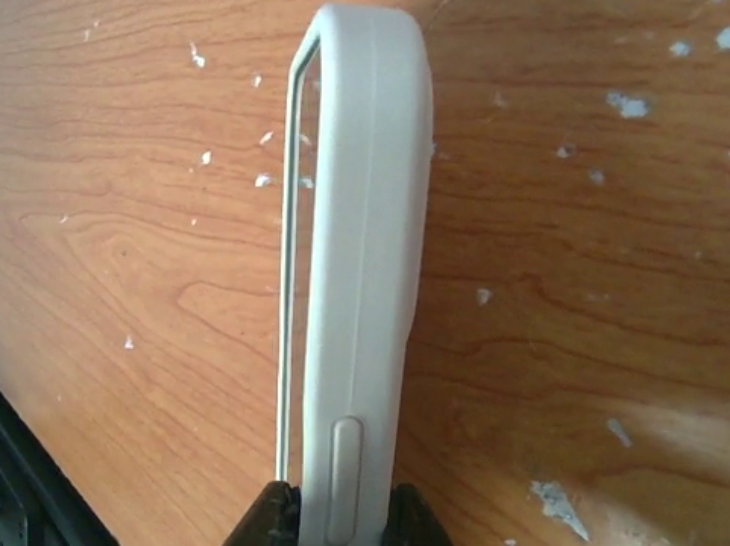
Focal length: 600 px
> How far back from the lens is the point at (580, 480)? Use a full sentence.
The point at (580, 480) is at a depth of 10.6 centimeters.
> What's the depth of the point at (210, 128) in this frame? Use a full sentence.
The estimated depth of the point at (210, 128) from the camera is 18.2 centimeters.
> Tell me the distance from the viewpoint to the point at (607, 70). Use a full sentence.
The scene depth at the point at (607, 70) is 10.0 centimeters.
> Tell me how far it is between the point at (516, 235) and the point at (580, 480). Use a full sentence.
As the crow flies, the point at (516, 235) to the point at (580, 480) is 4.6 centimeters.
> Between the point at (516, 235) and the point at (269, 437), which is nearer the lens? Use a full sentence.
Between the point at (269, 437) and the point at (516, 235), the one more in the foreground is the point at (516, 235).
